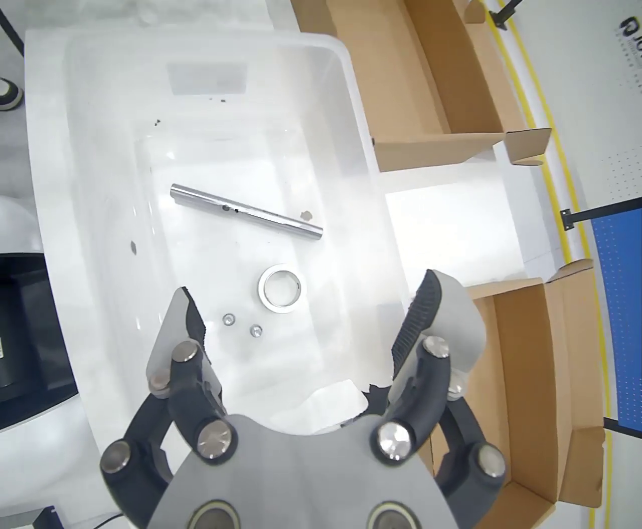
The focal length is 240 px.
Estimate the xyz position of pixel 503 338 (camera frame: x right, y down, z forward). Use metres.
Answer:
(0.271, 0.103, 0.339)

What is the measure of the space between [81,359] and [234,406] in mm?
136

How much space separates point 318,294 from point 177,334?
0.187 m

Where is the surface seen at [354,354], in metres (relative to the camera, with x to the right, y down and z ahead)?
(0.044, 0.101, 0.277)

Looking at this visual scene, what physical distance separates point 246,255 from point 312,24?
278 mm

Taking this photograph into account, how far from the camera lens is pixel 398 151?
0.852 feet

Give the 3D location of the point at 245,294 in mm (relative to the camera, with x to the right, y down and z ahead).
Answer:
(-70, 28, 243)

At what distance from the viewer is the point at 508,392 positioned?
33.6 cm

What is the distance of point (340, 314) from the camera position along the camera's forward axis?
0.276m

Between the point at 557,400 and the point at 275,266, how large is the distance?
389mm

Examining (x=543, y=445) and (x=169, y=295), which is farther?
(x=543, y=445)

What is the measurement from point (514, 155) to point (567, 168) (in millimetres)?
1572

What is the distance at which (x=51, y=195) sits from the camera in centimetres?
19.4

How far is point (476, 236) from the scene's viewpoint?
0.364 meters

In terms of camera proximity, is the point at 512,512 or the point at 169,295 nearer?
the point at 169,295

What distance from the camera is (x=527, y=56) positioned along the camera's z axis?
4.111 feet

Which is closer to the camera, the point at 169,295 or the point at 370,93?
the point at 169,295

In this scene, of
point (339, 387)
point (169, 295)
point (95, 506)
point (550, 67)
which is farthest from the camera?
point (550, 67)

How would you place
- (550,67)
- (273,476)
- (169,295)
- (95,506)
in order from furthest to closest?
1. (550,67)
2. (95,506)
3. (169,295)
4. (273,476)

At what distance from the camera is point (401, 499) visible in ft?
0.161

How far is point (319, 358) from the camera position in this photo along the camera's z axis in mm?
263

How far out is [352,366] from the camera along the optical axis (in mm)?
275

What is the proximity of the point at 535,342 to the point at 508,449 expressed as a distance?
6.78 inches
